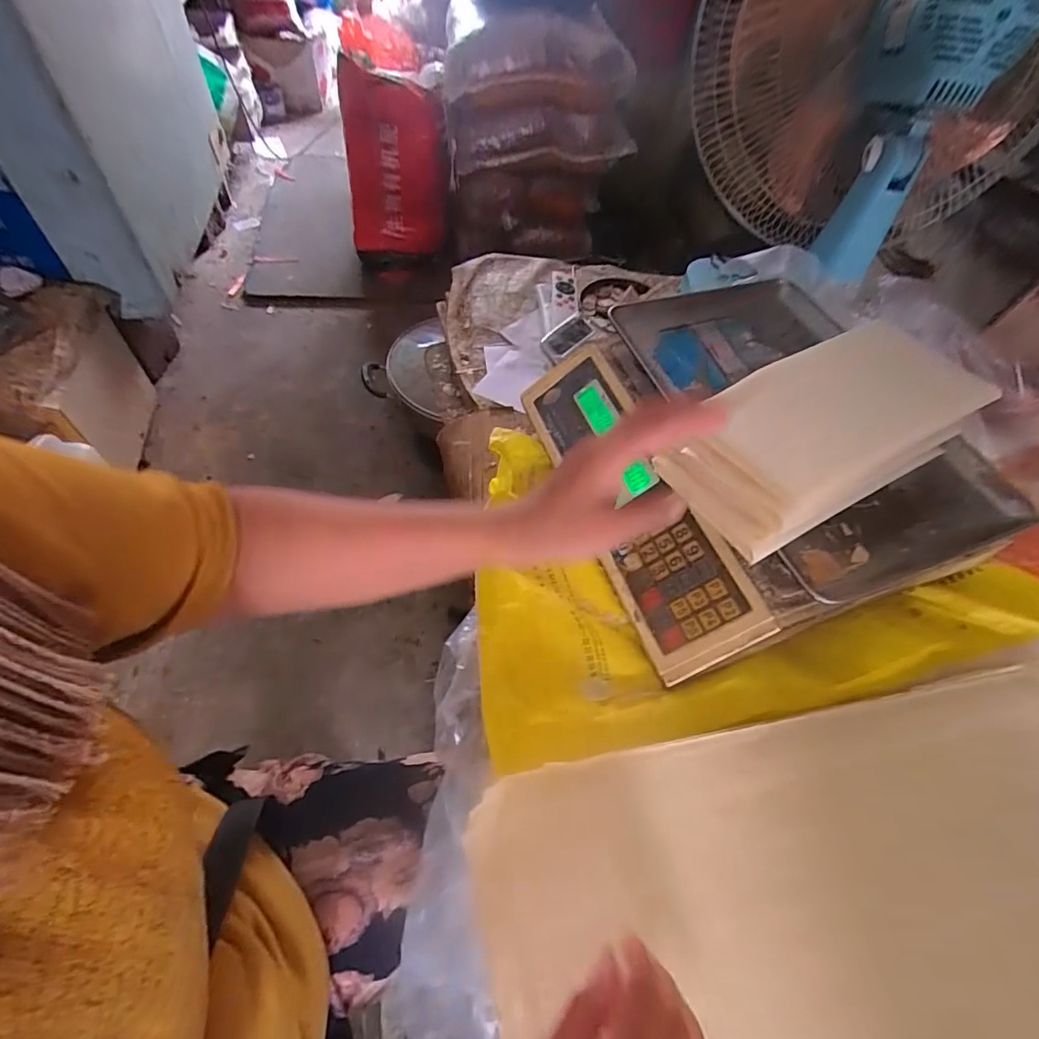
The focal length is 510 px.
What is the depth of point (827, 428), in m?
0.372
